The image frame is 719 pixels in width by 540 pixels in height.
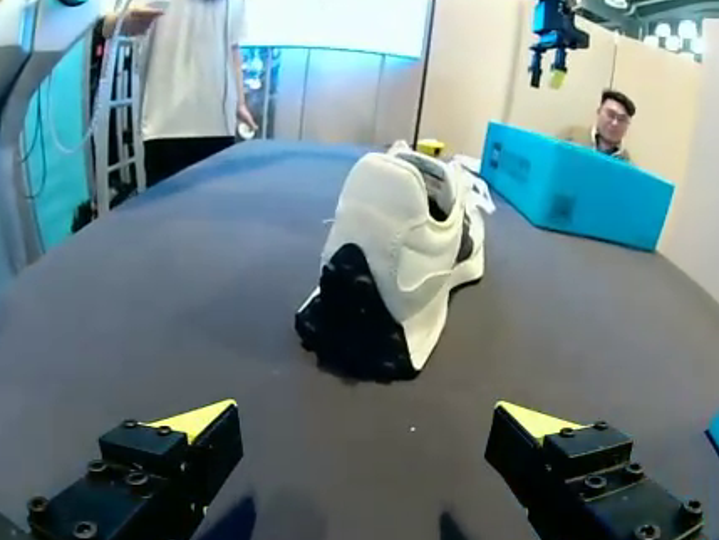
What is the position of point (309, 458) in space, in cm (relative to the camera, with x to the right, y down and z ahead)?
(-2.5, 9.1, 15.2)

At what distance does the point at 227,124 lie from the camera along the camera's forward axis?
1.107 metres

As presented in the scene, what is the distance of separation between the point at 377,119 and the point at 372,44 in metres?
0.471

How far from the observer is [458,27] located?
1.698m

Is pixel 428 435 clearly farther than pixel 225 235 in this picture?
No

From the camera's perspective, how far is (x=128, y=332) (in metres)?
0.210

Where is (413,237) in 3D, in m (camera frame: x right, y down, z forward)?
(0.028, -0.017, 0.180)

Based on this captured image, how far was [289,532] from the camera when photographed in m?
0.116

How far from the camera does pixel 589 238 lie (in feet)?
1.652

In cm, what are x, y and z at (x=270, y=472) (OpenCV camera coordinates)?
(-4.2, 9.4, 14.2)

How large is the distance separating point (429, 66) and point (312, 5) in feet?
2.506

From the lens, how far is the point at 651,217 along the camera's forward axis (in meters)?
0.483

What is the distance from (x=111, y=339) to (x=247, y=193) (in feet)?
1.128

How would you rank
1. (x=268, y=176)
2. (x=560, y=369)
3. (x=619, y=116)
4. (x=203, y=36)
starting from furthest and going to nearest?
(x=619, y=116)
(x=203, y=36)
(x=268, y=176)
(x=560, y=369)

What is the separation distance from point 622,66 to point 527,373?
9.118 feet

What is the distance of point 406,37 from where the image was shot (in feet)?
5.358

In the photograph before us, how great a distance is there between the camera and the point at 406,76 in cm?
182.7

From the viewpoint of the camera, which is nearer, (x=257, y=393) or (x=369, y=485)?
(x=369, y=485)

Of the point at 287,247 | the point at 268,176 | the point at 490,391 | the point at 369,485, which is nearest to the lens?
the point at 369,485

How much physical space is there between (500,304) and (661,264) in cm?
45.3

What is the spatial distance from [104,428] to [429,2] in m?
2.155

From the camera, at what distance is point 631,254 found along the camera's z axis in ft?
1.563

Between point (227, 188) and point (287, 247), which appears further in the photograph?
point (227, 188)
